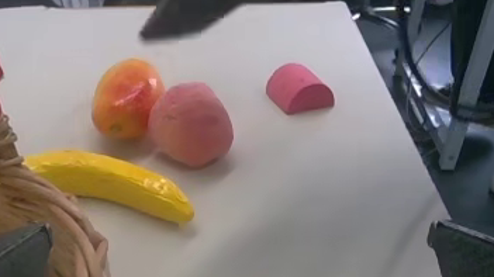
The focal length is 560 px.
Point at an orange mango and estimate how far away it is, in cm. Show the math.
Pixel: (127, 96)
Opposite edges: (110, 138), (141, 59)
Apparent size = sqrt((141 - 110)**2 + (138 - 59)**2) = 85 px
Physical size ~ 7.8 cm
Depth = focal length * physical size / apparent size = 560 * 7.8 / 85 = 51.4 cm
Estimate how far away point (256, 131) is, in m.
0.506
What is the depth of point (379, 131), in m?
0.500
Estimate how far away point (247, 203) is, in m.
0.419
